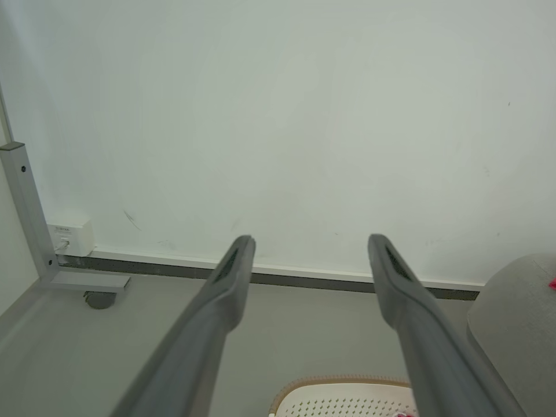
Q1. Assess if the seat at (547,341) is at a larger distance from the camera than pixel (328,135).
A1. no

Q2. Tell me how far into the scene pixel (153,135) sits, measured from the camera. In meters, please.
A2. 0.666 m

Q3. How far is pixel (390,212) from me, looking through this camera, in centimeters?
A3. 73.7 cm

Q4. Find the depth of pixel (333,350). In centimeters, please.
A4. 65.9 cm

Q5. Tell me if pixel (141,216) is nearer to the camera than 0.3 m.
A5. no

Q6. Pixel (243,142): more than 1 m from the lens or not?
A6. no

